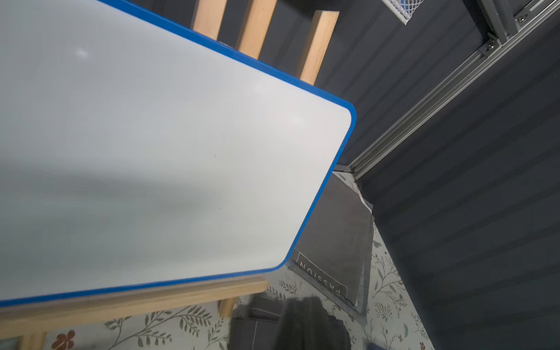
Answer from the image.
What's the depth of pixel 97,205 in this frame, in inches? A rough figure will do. 7 inches
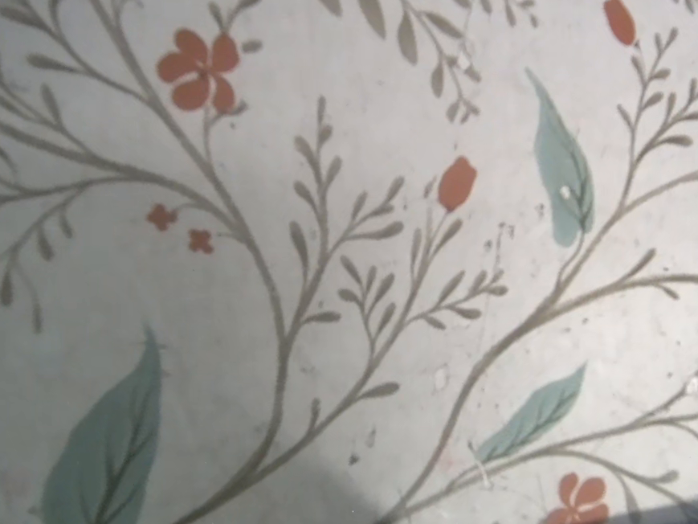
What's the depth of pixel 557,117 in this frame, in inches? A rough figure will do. 4 inches
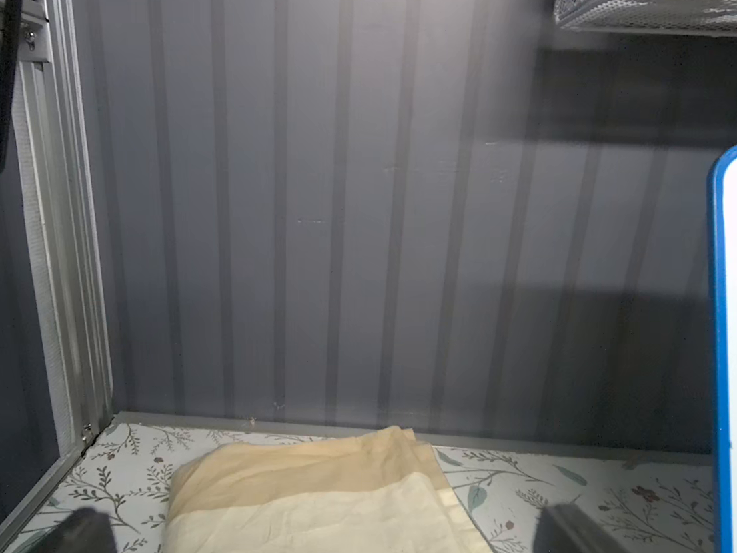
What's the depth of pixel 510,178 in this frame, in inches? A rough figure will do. 16 inches
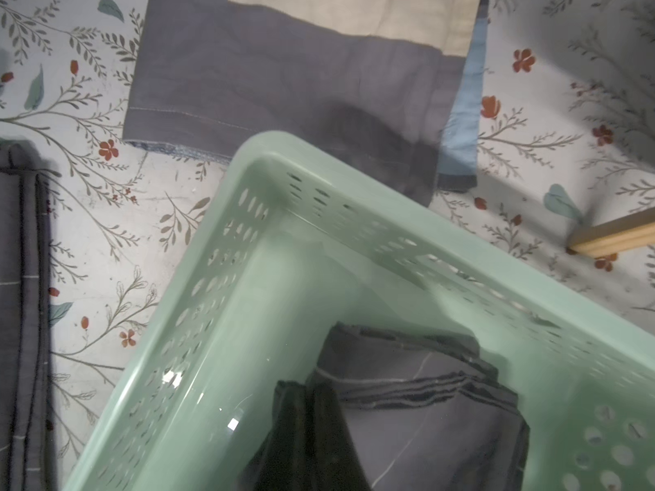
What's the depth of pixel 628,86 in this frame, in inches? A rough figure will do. 8 inches
